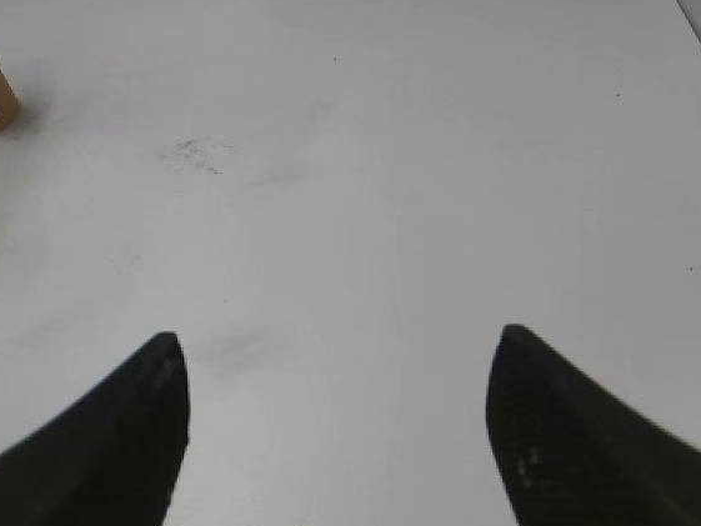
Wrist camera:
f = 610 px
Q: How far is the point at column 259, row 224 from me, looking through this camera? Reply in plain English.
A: From the viewpoint of this photo, the point at column 259, row 224 is 43.8 cm away.
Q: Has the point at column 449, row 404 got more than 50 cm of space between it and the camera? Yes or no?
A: No
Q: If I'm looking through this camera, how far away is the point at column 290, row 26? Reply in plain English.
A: By my estimate, the point at column 290, row 26 is 57.8 cm from the camera.
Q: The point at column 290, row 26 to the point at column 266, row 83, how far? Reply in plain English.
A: Measured in 3D, the distance from the point at column 290, row 26 to the point at column 266, row 83 is 8.3 cm.
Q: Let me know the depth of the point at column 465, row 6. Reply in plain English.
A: The image puts the point at column 465, row 6 at a depth of 58.3 cm.
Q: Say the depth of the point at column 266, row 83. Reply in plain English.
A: The distance between the lens and the point at column 266, row 83 is 53.1 cm.
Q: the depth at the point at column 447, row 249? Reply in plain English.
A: From the lens, the point at column 447, row 249 is about 41.7 cm away.
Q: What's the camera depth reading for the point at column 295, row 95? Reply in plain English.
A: Relative to the camera, the point at column 295, row 95 sits at a depth of 51.9 cm.
